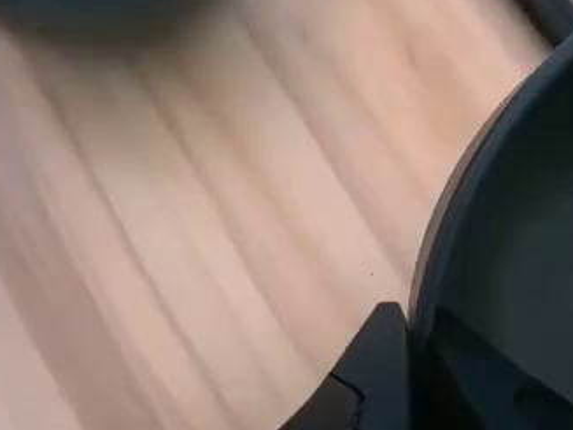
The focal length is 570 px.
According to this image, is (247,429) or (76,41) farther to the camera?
(76,41)

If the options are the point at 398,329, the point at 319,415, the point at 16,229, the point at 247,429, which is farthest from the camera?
the point at 16,229

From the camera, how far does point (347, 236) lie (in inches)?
10.37

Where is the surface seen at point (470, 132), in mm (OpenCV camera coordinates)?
(94, -42, 281)

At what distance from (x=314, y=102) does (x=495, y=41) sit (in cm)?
10.7

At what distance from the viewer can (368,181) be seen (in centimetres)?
27.2

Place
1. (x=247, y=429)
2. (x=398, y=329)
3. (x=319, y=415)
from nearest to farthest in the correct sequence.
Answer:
(x=319, y=415), (x=398, y=329), (x=247, y=429)

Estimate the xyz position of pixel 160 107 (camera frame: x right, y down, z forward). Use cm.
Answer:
(-5.9, -5.1, 28.4)

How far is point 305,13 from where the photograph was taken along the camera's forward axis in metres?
0.30

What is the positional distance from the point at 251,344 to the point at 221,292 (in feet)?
0.09

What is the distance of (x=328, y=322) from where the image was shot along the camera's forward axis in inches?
9.88

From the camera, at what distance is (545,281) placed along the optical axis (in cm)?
12.9

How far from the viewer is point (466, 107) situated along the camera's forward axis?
285mm

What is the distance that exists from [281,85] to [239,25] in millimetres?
40

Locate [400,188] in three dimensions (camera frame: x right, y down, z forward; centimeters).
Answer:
(5.5, -1.3, 27.1)

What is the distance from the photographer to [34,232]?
26.4cm

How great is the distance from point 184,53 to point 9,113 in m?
0.08

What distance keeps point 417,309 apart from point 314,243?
0.557ft

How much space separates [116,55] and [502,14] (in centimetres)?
20.3

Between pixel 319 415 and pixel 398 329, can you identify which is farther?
pixel 398 329

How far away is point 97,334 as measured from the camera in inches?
9.84

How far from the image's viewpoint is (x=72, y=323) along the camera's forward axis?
0.25 m
